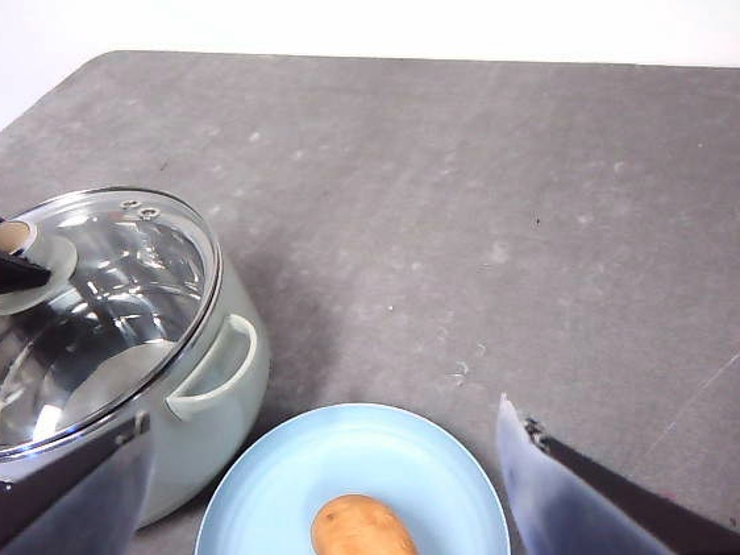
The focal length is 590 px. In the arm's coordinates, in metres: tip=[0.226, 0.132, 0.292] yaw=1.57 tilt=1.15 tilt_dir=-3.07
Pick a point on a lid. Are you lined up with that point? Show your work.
Lid: pixel (4, 375)
Where the gripper would land if lowered vertically: below the image
Offset right in the image: about -0.293 m
Offset up in the image: about 0.222 m
Image right, in the arm's axes = (cos(yaw), sin(yaw)) = (cos(1.57), sin(1.57)) = (0.001, 1.000)
Image up, in the arm's axes = (-sin(yaw), cos(yaw)) = (-1.000, 0.001)
Move = offset right * image right + offset up * image up = -0.293 * (0.001, 1.000) + 0.222 * (-1.000, 0.001) = (-0.222, -0.293) m
Target = tip + move = (0.226, 0.132) + (-0.222, -0.293) = (0.004, -0.161) m
Distance to move = sqrt((-0.222)^2 + (-0.293)^2) = 0.368 m
Lined up (within 0.02 m)? 0.368 >= 0.02, so no
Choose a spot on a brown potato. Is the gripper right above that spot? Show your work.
Brown potato: pixel (364, 546)
Where the gripper would land if lowered vertically: below the image
Offset right in the image: about -0.013 m
Offset up in the image: about 0.066 m
Image right, in the arm's axes = (cos(yaw), sin(yaw)) = (cos(1.57), sin(1.57)) = (0.001, 1.000)
Image up, in the arm's axes = (-sin(yaw), cos(yaw)) = (-1.000, 0.001)
Move = offset right * image right + offset up * image up = -0.013 * (0.001, 1.000) + 0.066 * (-1.000, 0.001) = (-0.066, -0.013) m
Target = tip + move = (0.226, 0.132) + (-0.066, -0.013) = (0.160, 0.119) m
Distance to move = sqrt((-0.066)^2 + (-0.013)^2) = 0.067 m
Lined up (within 0.02 m)? 0.067 >= 0.02, so no
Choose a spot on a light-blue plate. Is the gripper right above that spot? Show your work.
Light-blue plate: pixel (385, 454)
Where the gripper would land if lowered vertically: below the image
Offset right in the image: about 0.001 m
Offset up in the image: about 0.152 m
Image right, in the arm's axes = (cos(yaw), sin(yaw)) = (cos(1.57), sin(1.57)) = (0.001, 1.000)
Image up, in the arm's axes = (-sin(yaw), cos(yaw)) = (-1.000, 0.001)
Move = offset right * image right + offset up * image up = 0.001 * (0.001, 1.000) + 0.152 * (-1.000, 0.001) = (-0.152, 0.001) m
Target = tip + move = (0.226, 0.132) + (-0.152, 0.001) = (0.074, 0.133) m
Distance to move = sqrt((-0.152)^2 + 0.001^2) = 0.152 m
Lined up (within 0.02 m)? 0.152 >= 0.02, so no
